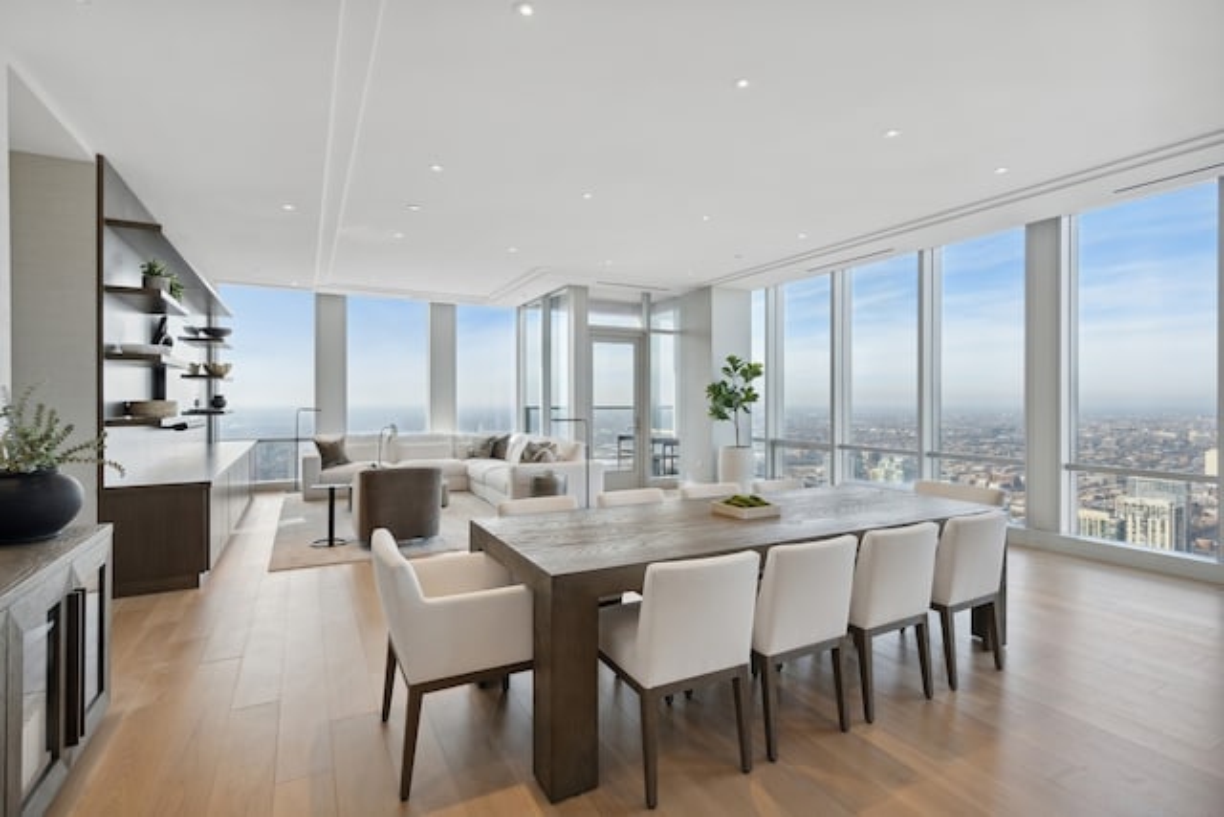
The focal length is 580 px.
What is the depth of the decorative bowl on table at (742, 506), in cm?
296.5
